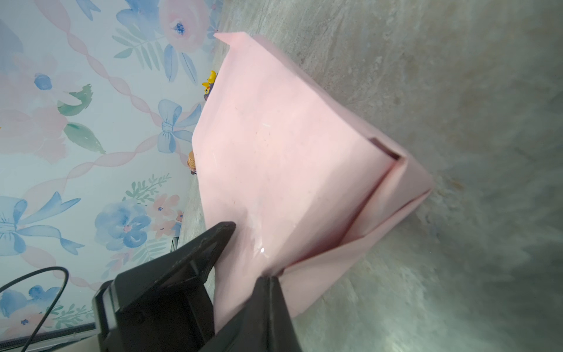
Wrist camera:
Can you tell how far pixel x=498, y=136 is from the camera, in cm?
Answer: 9.1
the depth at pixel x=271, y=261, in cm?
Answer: 9.2
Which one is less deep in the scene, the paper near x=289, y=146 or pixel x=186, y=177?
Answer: paper near x=289, y=146
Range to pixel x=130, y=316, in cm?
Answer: 12.1
